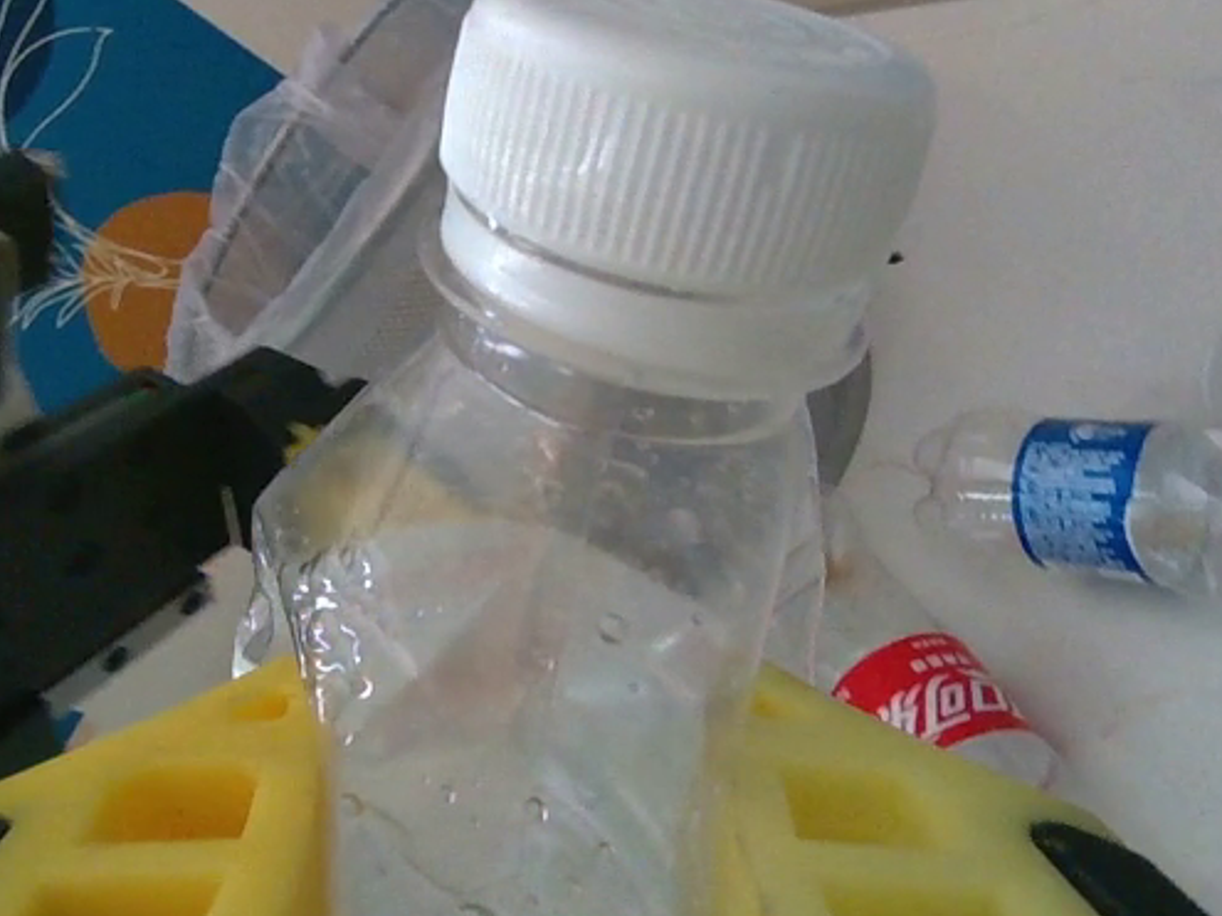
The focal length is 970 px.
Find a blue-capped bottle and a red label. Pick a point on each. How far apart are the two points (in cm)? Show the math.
Blue-capped bottle: at (1181, 507), depth ≈ 31.0 cm
Red label: at (922, 685), depth ≈ 34.2 cm
Gap across the image ≈ 9.7 cm
Depth gap = 34.2 - 31.0 = 3.2 cm
Distance = sqrt(gap across the image^2 + depth gap^2) = sqrt(9.7^2 + 3.2^2) = 10.2 cm
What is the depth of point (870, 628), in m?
0.375
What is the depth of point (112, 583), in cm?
18.4
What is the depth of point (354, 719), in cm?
7.3
